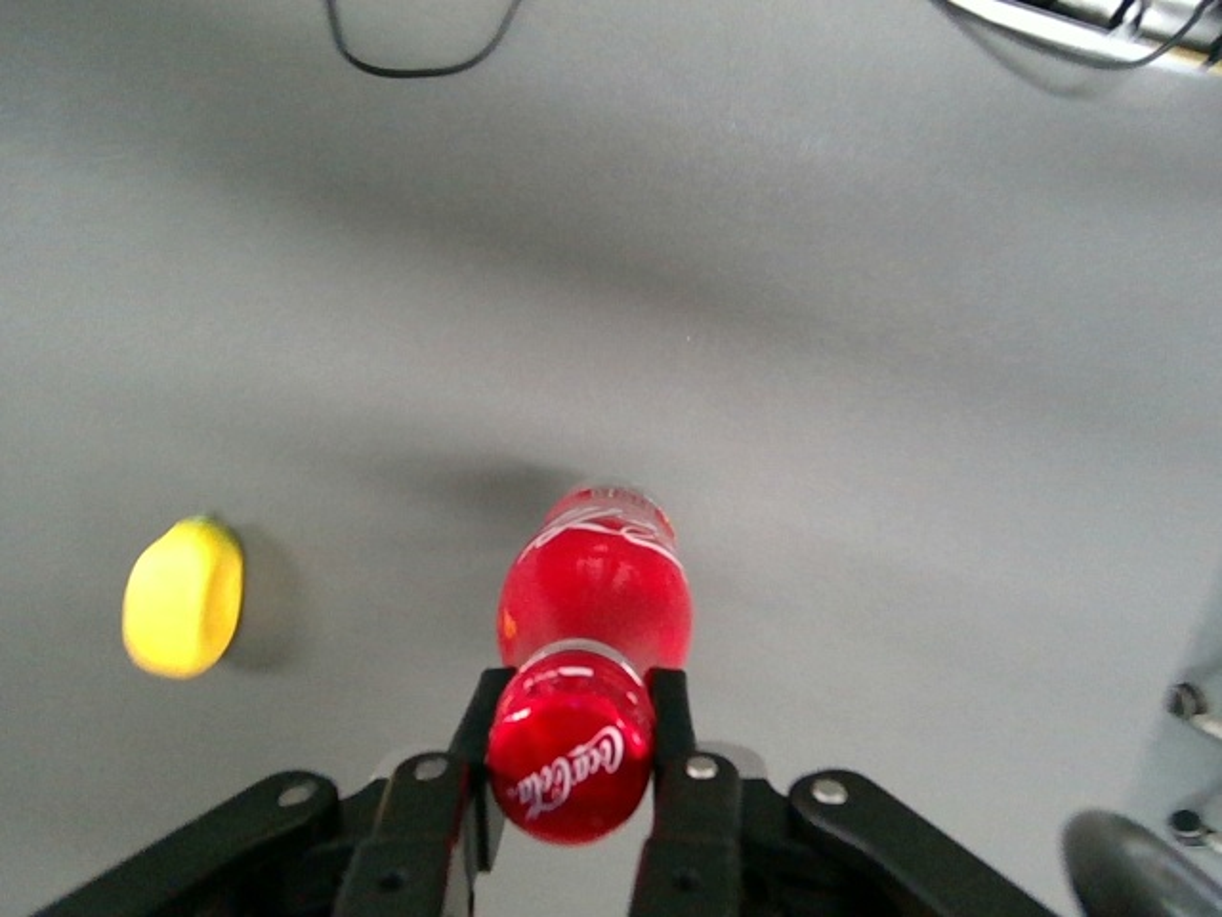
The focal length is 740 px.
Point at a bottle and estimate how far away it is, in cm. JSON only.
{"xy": [596, 602], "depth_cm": 16.4}
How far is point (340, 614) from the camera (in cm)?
42.7
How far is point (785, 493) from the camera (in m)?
0.421
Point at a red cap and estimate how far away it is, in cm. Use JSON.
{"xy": [569, 740], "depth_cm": 11.3}
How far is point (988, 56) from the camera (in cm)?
38.7
